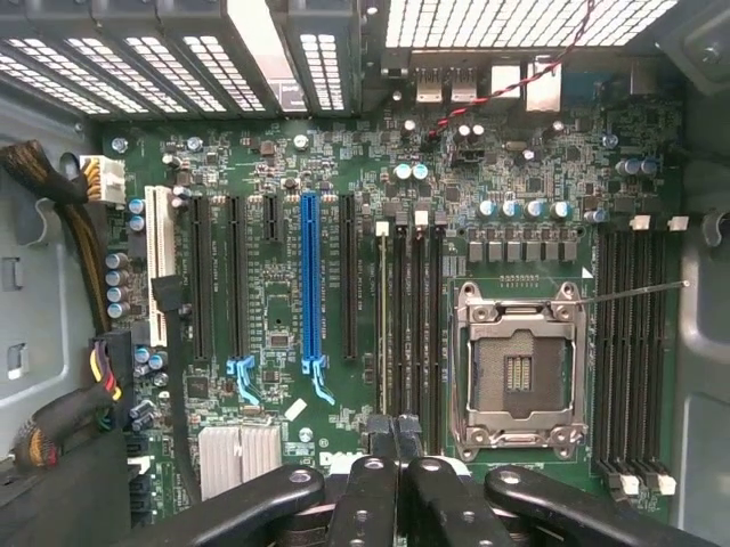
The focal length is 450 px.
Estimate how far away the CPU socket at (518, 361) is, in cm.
25.8
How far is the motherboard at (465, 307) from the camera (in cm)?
25.2
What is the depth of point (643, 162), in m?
0.24
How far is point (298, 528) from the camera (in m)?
0.09
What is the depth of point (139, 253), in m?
0.25
